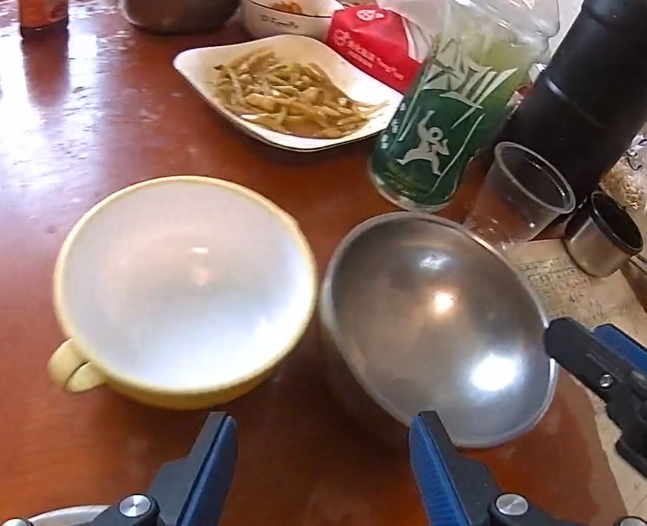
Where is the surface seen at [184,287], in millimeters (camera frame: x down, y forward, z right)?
(12, 214, -72)

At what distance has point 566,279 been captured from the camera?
32.7 centimetres

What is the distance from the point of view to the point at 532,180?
29.0cm

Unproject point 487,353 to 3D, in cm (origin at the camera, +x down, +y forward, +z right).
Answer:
(4.5, 20.8, 8.5)

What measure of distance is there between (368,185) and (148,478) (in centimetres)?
24.6

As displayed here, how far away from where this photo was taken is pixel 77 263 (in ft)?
0.547

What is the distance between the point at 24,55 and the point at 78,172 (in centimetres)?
23.0

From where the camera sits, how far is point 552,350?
159 millimetres

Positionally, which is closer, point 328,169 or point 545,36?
point 545,36

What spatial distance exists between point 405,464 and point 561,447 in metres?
0.116

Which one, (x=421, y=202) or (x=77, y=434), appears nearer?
(x=77, y=434)

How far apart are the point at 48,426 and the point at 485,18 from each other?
0.305m

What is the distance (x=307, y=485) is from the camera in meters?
0.177

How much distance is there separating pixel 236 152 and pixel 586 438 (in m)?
0.320

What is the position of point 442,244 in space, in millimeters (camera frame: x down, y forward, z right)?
(-10, 217, 62)

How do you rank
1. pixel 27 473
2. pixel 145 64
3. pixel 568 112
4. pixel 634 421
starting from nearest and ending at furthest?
pixel 634 421 → pixel 27 473 → pixel 568 112 → pixel 145 64

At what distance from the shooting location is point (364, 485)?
18.3 cm

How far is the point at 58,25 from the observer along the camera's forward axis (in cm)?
35.4

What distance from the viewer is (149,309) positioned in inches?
8.09

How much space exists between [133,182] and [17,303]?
0.360 ft

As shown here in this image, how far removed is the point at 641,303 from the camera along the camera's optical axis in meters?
0.351

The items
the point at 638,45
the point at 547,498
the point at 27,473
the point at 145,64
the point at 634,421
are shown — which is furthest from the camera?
the point at 145,64
